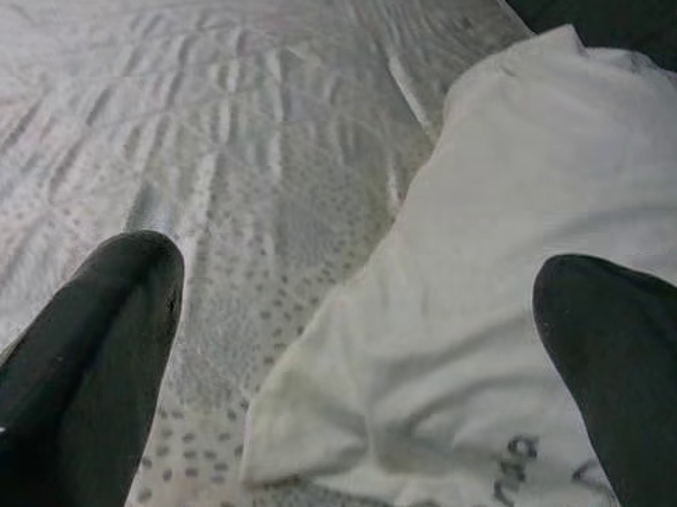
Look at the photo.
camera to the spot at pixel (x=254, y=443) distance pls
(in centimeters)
About 36.7 centimeters.
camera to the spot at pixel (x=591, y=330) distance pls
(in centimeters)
About 8.9 centimeters.
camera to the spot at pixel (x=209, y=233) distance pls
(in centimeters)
About 53.3 centimeters.
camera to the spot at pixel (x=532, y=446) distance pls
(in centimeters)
About 32.0 centimeters.
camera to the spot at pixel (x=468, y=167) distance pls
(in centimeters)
About 46.1 centimeters.
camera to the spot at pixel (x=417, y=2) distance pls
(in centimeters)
About 115.4 centimeters.
